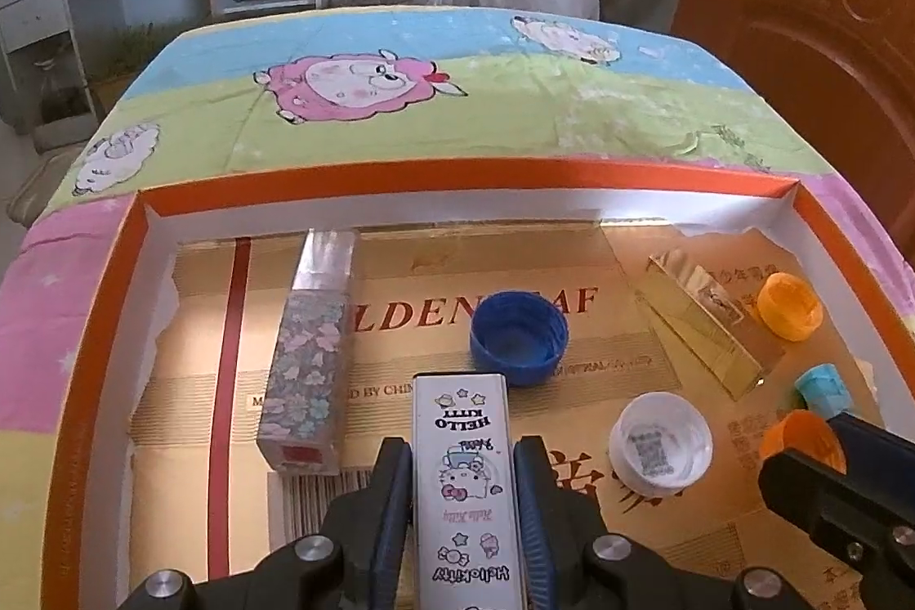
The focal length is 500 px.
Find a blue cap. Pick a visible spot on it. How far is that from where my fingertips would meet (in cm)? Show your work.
Where the fingertips would meet: pixel (464, 453), depth ≈ 13.1 cm
Blue cap: pixel (517, 337), depth ≈ 16.0 cm
Forward = object depth - fingertip depth = 16.0 - 13.1 = 2.9 cm
Right of the fingertips ≈ 1.7 cm
Down from the fingertips ≈ -3.0 cm
Distance = √(forward² + right² + down²) = √(2.9² + 1.7² + (-3.0)²) = 4.5 cm
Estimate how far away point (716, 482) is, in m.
0.139
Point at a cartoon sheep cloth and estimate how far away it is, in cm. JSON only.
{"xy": [371, 87], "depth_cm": 28.0}
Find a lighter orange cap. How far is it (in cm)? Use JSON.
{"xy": [789, 305], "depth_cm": 17.8}
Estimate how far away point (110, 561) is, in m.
0.101
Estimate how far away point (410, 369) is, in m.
0.156
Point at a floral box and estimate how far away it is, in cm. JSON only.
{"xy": [311, 372], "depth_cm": 12.9}
